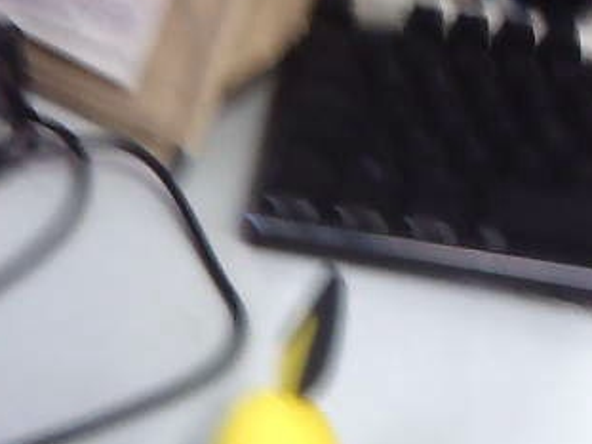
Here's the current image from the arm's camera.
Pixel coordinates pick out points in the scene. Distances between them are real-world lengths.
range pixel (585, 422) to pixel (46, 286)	17 centimetres
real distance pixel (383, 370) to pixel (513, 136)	10 centimetres
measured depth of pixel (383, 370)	26 centimetres
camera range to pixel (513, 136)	31 centimetres
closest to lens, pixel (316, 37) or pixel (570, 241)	pixel (570, 241)
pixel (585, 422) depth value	26 centimetres
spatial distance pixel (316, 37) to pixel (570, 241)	13 centimetres
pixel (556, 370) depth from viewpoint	27 centimetres
